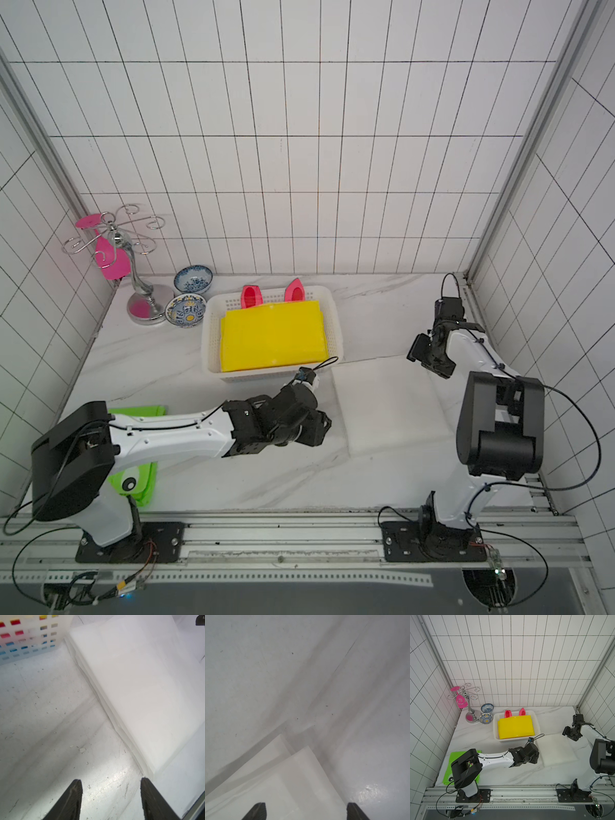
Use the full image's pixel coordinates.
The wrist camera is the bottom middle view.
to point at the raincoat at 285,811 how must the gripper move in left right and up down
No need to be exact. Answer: 3 centimetres to the left and 6 centimetres down
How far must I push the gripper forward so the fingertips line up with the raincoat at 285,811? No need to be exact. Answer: 4 centimetres
